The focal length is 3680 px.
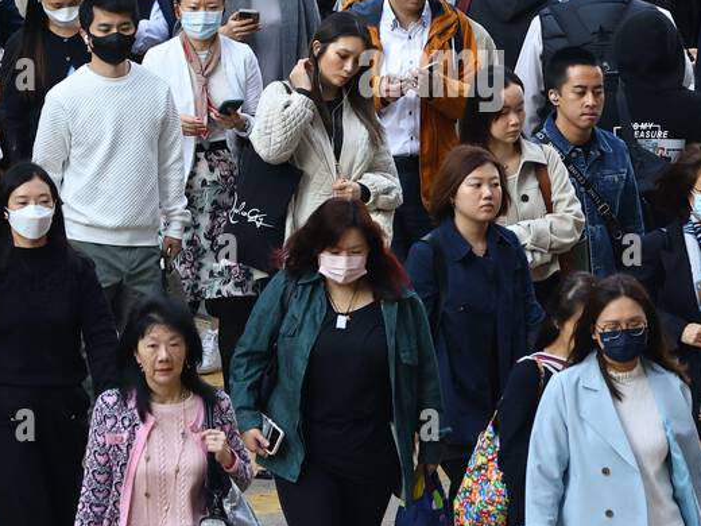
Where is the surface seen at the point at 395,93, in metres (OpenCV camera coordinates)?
(0.17, -0.63, 13.63)

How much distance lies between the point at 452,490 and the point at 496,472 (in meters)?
1.39

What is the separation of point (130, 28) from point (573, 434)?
3.06m

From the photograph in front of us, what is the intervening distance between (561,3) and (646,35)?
842 millimetres

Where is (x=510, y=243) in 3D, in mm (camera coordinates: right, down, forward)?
(520, -63, 11981)

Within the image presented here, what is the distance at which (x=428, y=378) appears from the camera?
37.8ft

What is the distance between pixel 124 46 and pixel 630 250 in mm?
1994

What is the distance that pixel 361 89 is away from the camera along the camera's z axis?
1316 cm

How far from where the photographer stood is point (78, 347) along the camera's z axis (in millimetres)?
11952

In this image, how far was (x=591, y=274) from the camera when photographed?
1110 cm

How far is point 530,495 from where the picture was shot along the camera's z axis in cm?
1078

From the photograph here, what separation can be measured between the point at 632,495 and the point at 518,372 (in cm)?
61

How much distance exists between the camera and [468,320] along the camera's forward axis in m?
11.9

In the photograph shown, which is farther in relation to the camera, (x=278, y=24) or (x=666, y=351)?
(x=278, y=24)

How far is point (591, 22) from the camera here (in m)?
13.8

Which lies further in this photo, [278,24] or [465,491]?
[278,24]

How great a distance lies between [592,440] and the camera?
10.8 meters

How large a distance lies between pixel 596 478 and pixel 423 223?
9.74 ft

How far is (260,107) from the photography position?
13085 millimetres

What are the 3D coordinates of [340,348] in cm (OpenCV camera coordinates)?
(-3, 27, 1146)

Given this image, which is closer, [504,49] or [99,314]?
[99,314]
